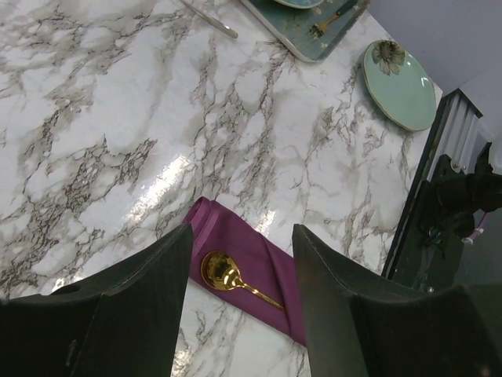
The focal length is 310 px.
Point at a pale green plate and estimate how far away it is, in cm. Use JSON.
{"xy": [400, 86], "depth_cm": 61.6}
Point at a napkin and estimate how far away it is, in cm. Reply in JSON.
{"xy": [267, 269], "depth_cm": 37.5}
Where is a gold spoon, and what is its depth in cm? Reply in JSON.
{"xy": [220, 272], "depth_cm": 33.5}
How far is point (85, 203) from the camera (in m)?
0.321
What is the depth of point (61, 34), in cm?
35.8
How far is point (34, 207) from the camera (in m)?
0.300
